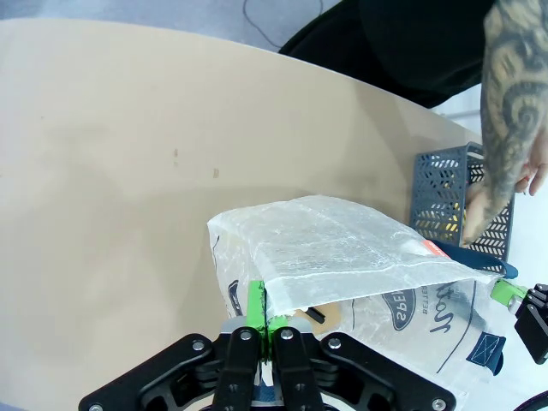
what is distance of the point at (40, 293) to the camera
(Unit: mm)

225

what is distance of the point at (110, 259) to the camera
(Unit: mm)

257

what is distance of the point at (418, 140) to the camera
(Unit: mm)

423

what is distance of the point at (258, 34) to the camera
(Unit: mm)

1274

what is distance of the point at (429, 70) to the camera
(Unit: mm)

379

what is distance of the point at (146, 294) to the camera
(Unit: mm)

275

Say the depth of the point at (371, 138). (Unit: mm)

382

